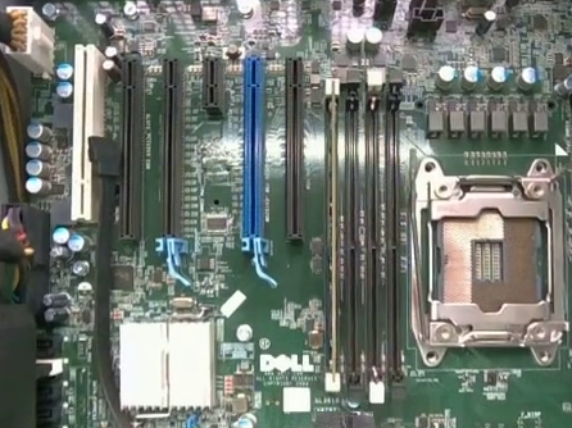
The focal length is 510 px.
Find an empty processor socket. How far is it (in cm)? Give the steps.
Position in the image: (486, 262)
Endpoints: (487, 176), (489, 347)
Size in pixels = sqrt((489 - 487)**2 + (347 - 176)**2) = 171 px
Real size ~ 8.4 cm
Depth = focal length * real size / size in pixels = 510 * 8.4 / 171 = 25.1 cm
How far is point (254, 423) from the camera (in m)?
0.249
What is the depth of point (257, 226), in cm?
24.4
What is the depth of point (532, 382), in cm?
25.0
